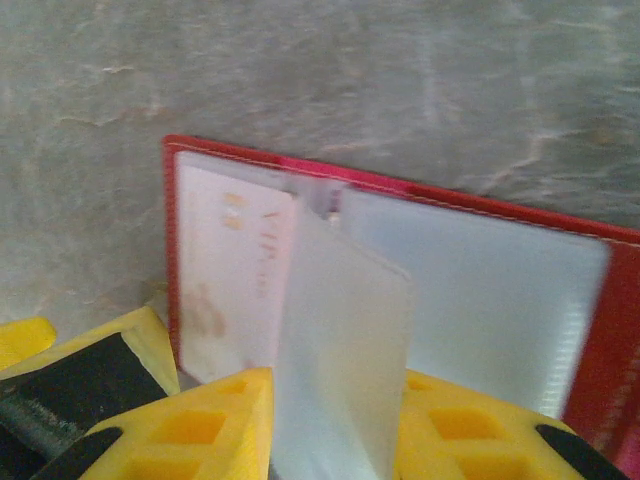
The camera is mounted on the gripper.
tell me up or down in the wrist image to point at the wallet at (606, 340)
Up
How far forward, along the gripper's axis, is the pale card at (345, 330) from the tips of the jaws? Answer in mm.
8 millimetres
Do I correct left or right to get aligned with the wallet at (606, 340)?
Right
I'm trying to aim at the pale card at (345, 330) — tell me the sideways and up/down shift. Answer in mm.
Right: 5 millimetres / up: 9 millimetres
